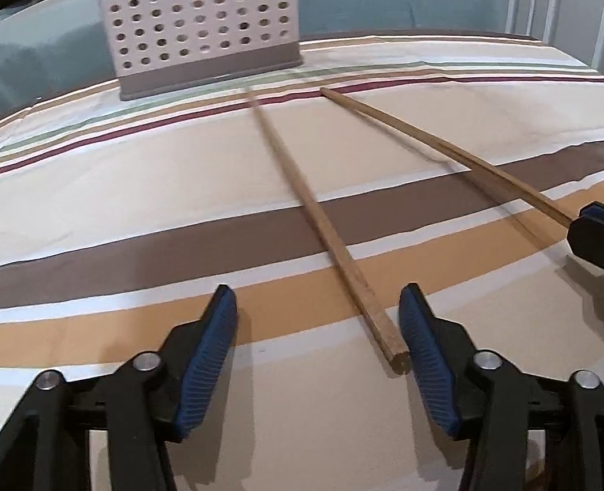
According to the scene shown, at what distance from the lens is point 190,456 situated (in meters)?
0.095

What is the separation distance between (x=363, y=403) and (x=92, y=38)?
0.576 m

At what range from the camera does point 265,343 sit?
123 millimetres

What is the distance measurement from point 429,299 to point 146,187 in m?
0.160

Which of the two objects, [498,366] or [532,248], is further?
[532,248]

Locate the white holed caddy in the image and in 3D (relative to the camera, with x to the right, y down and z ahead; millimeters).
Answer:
[198, 17], at (-93, -194, 252)

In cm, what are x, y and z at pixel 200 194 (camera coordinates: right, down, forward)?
(-5.4, -2.6, 18.1)

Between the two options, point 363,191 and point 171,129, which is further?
point 171,129

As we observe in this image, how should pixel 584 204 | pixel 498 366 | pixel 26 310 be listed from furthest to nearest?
pixel 584 204
pixel 26 310
pixel 498 366

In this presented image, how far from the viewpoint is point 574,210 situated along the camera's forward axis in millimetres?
153

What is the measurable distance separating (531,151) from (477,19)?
1.624 ft

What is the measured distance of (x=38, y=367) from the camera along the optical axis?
0.369 feet

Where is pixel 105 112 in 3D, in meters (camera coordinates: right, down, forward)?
(-0.185, -0.118, 0.276)

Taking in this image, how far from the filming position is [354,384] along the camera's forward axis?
110 mm

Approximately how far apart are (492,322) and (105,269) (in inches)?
6.59

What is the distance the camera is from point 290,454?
0.096 metres

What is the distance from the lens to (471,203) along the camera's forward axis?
0.538ft

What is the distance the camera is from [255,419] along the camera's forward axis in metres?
0.104
